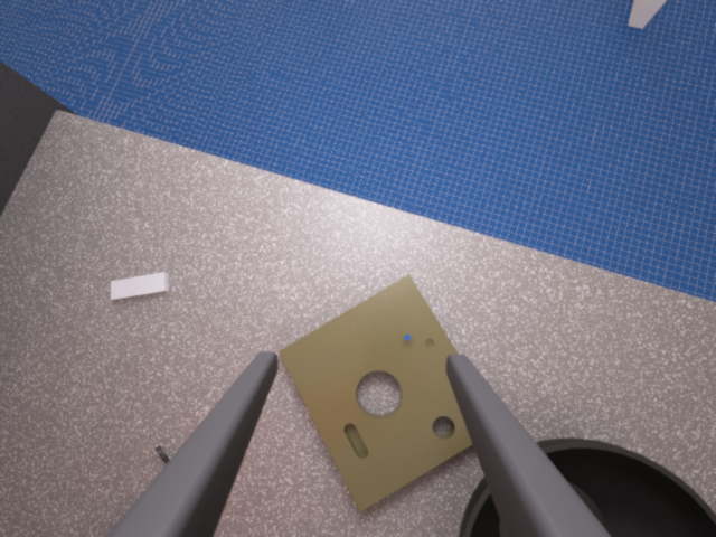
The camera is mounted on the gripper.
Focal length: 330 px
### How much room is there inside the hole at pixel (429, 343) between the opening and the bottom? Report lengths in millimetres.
around 4 millimetres

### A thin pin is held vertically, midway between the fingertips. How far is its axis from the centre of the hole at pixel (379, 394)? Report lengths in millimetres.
around 51 millimetres

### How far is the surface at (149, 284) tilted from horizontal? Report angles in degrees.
around 0°

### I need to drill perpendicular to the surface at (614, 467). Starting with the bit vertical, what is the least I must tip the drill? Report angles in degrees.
around 53°

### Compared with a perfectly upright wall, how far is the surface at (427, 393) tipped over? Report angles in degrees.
around 90°

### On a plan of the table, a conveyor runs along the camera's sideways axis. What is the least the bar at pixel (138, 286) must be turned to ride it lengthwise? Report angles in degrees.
around 9°

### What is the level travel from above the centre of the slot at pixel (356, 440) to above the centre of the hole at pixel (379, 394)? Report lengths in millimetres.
around 49 millimetres

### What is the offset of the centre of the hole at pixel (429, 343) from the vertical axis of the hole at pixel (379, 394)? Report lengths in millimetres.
around 71 millimetres

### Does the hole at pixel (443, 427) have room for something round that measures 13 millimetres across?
yes

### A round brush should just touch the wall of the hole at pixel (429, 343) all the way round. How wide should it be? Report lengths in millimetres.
around 9 millimetres

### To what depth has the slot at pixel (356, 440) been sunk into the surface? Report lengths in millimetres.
around 10 millimetres

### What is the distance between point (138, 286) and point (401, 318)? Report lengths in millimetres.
around 301 millimetres

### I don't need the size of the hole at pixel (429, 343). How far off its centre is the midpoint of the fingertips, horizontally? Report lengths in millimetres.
around 52 millimetres

